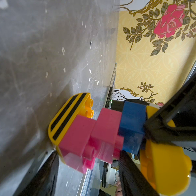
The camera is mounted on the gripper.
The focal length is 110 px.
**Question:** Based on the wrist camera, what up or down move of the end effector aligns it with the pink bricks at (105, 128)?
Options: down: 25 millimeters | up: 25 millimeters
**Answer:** up: 25 millimeters

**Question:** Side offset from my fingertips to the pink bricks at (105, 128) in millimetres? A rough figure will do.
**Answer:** right: 16 millimeters

